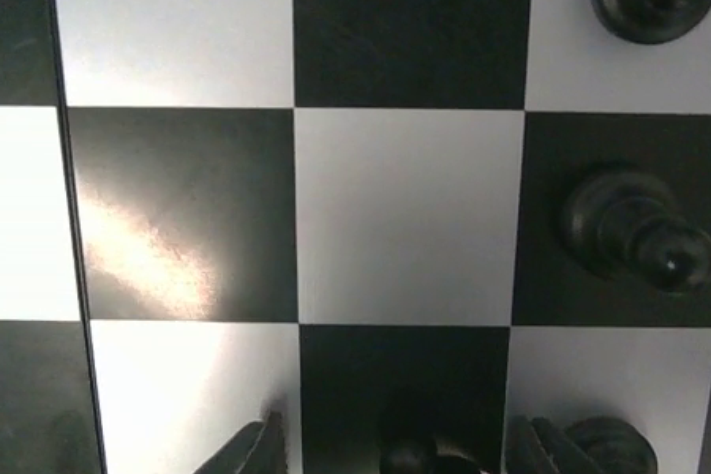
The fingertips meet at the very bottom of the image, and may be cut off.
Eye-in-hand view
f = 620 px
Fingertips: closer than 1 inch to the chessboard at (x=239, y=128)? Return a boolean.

false

